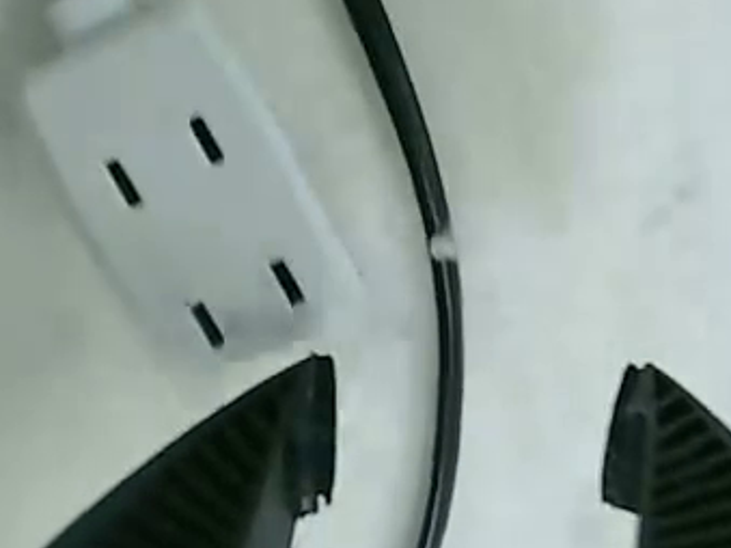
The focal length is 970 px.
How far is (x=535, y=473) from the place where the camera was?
15.8 centimetres

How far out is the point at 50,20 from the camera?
14.0cm

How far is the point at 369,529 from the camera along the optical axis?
158 millimetres

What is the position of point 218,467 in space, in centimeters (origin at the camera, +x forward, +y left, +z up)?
(11.1, 1.7, -2.2)

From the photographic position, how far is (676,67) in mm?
147

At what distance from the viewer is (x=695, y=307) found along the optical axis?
0.505ft

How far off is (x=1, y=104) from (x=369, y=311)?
61 mm

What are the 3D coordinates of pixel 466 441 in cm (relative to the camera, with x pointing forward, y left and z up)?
(15.6, -1.6, -2.7)

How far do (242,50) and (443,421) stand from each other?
0.064 m

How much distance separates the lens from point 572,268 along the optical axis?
15.2 centimetres

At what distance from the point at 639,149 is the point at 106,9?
8.1 centimetres

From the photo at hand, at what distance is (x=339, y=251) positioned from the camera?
0.145 metres

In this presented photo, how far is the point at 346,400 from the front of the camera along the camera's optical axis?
0.503 feet

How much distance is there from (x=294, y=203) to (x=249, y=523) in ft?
0.184

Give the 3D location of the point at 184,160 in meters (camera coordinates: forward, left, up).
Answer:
(0.142, 0.026, 0.016)

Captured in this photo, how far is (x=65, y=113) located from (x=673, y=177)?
0.299ft

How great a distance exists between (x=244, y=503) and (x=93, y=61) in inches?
2.71

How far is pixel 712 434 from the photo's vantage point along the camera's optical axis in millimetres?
111
